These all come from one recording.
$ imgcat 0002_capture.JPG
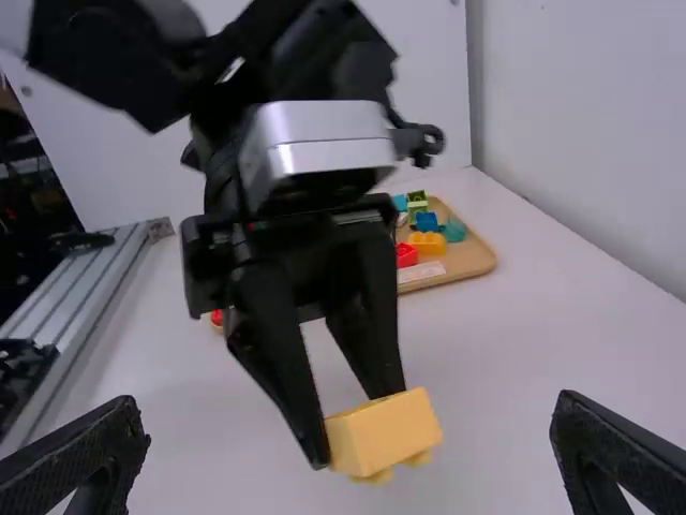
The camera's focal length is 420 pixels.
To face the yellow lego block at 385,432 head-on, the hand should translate 13 millimeters right and 38 millimeters down.
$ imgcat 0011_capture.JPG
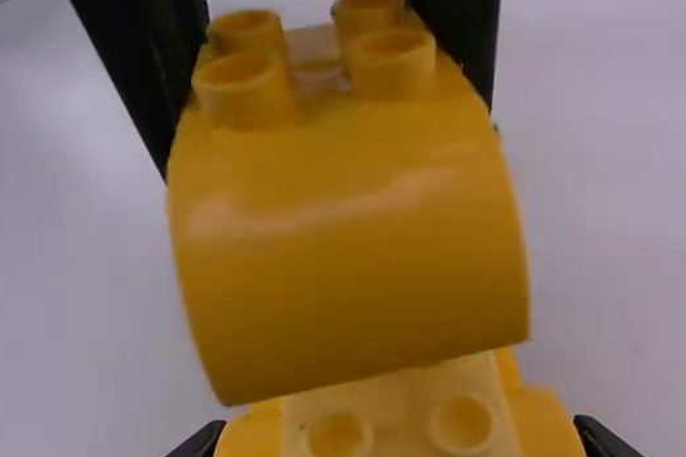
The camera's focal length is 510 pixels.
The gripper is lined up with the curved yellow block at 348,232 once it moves 6 millimeters left and 54 millimeters up.
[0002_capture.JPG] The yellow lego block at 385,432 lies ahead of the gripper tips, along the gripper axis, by 30 millimeters.
